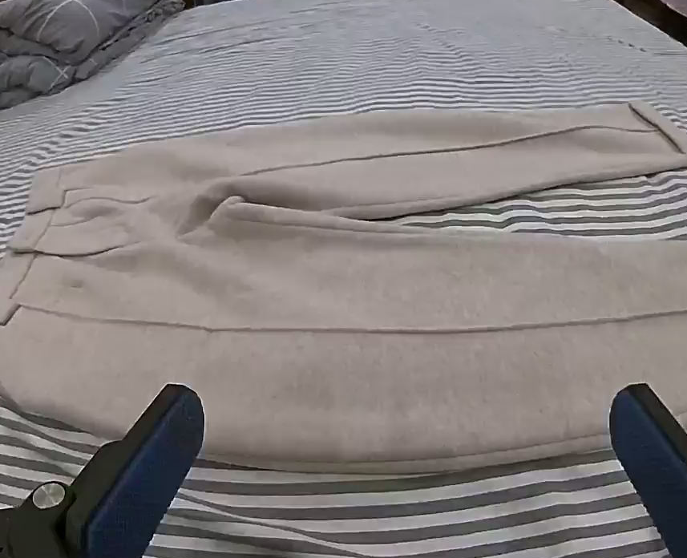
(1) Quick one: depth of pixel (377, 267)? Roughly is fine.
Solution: Roughly 40 cm.
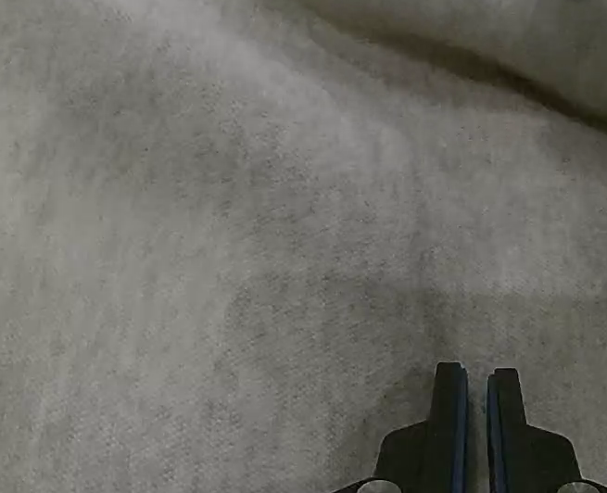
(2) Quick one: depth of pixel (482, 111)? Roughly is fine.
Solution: Roughly 15 cm.
